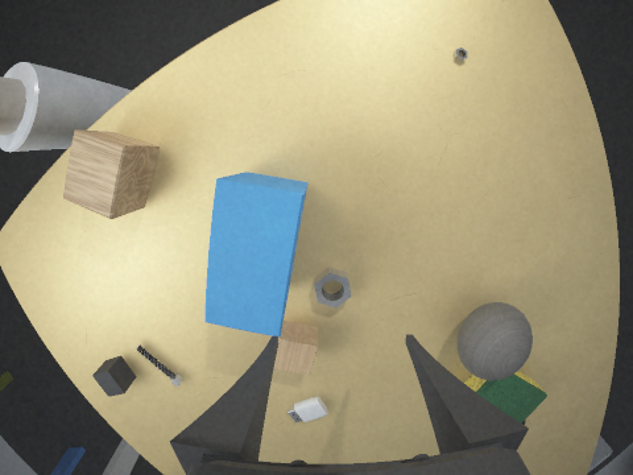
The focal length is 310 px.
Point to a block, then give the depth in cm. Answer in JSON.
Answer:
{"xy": [252, 251], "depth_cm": 15.9}

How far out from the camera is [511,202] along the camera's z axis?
0.740 ft

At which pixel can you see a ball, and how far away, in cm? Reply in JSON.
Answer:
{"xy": [495, 341], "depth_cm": 19.5}

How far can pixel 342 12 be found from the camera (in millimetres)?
189

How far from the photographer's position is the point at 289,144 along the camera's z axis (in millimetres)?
215

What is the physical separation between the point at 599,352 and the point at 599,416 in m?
0.196

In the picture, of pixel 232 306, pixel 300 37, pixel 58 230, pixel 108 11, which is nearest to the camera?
pixel 232 306

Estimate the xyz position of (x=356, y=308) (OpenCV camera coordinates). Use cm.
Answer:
(3.3, 5.7, 24.8)

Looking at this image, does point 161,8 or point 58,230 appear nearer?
point 58,230

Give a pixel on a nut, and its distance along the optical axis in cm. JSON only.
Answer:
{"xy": [336, 296], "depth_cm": 23.7}

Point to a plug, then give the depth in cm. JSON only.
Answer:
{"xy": [307, 409], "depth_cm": 26.3}

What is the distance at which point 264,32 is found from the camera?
0.193 meters

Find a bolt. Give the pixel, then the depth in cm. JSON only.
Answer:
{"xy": [161, 366], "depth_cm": 25.6}

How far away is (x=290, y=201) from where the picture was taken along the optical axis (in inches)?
6.02

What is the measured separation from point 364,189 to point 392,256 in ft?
0.186

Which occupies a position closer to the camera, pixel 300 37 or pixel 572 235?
pixel 300 37

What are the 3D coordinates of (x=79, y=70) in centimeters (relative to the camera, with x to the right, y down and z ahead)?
(-104.2, -72.7, 95.2)

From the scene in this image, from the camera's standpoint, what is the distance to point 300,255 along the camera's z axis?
23.6cm

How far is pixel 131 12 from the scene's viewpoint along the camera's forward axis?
0.899 meters

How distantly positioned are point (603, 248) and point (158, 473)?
2571 mm

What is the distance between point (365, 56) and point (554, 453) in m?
0.638

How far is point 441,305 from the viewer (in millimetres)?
248
